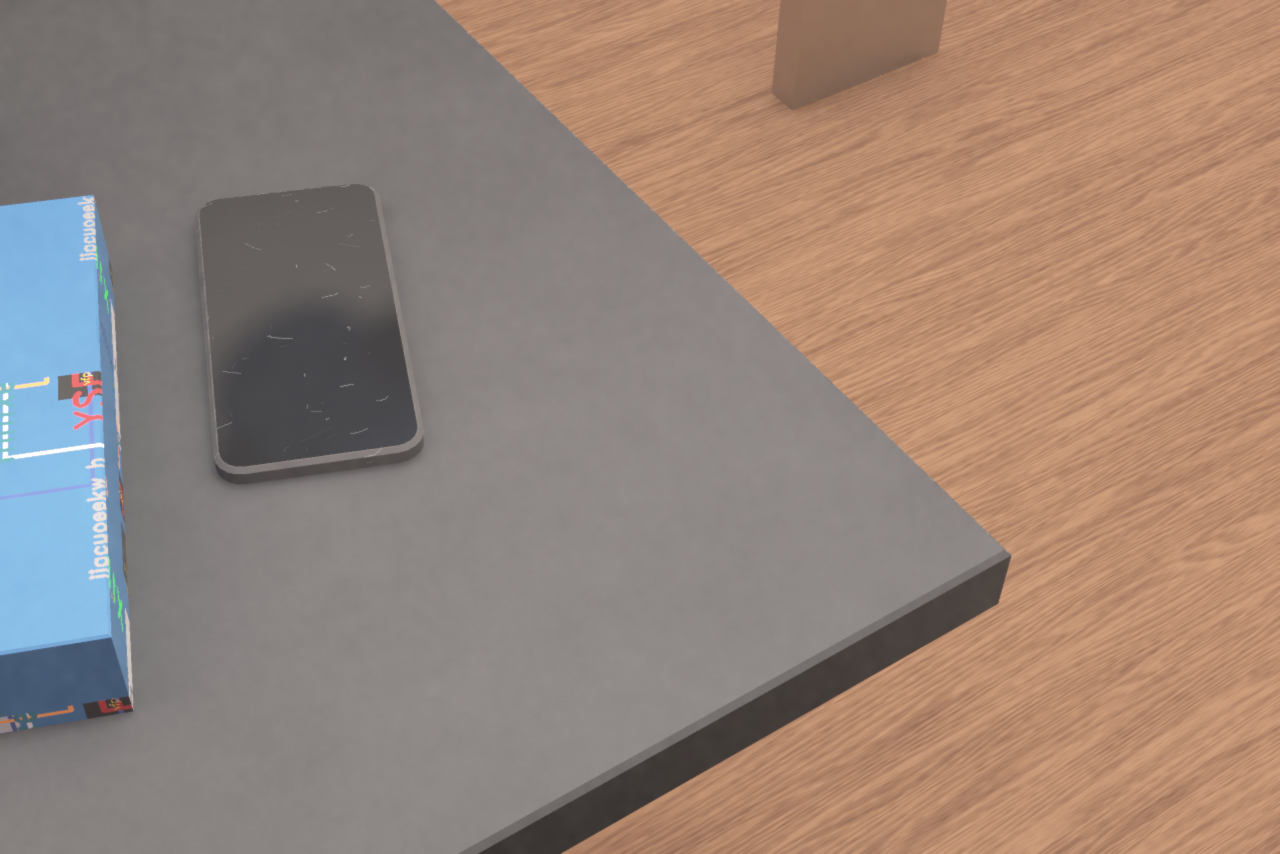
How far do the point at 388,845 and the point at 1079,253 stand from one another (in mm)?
1501

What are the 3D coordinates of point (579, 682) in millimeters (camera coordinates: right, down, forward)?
(-19, 79, 555)

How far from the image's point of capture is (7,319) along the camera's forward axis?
60.4 cm

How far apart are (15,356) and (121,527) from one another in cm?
6.8

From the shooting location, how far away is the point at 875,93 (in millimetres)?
2071

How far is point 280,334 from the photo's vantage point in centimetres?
64.6

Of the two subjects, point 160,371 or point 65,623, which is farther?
point 160,371

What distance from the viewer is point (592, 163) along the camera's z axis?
2.402 feet

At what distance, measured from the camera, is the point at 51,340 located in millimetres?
598

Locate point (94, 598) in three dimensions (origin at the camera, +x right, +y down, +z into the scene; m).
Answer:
(-0.158, 0.050, 0.524)

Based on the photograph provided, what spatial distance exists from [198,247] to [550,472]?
17.1 cm

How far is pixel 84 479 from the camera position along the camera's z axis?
556 millimetres

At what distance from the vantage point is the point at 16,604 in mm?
522

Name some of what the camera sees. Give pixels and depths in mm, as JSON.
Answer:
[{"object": "phone", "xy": [304, 335], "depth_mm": 646}]

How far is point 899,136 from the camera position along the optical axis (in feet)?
6.62

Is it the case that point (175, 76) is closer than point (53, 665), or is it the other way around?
point (53, 665)

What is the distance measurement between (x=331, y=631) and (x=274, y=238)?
18.3 centimetres

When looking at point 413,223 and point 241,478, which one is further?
point 413,223
